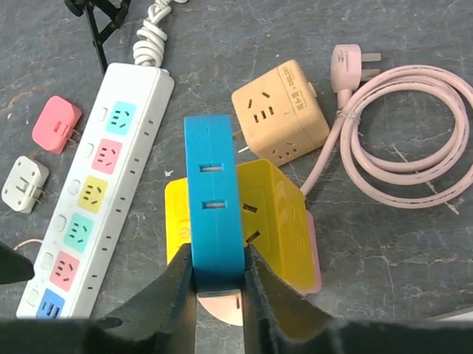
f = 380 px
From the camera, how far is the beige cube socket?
0.277 meters
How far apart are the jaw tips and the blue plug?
0.028 meters
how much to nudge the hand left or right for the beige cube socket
Right: 0.039 meters
